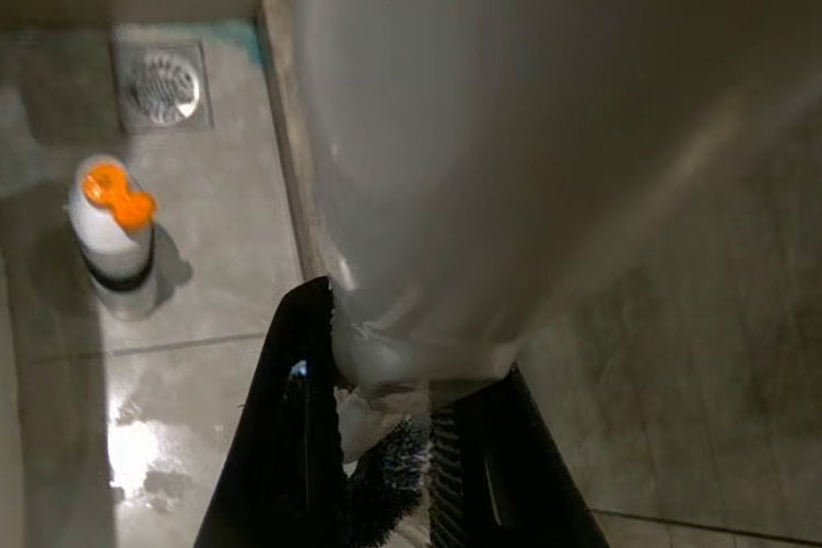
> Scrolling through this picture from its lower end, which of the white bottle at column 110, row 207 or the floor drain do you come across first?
the white bottle
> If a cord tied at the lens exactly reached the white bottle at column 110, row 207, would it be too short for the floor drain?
yes
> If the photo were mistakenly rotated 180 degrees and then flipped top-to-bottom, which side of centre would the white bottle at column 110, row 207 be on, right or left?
right
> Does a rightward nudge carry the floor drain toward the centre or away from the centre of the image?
toward the centre
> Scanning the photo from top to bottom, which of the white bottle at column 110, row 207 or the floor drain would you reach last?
the white bottle
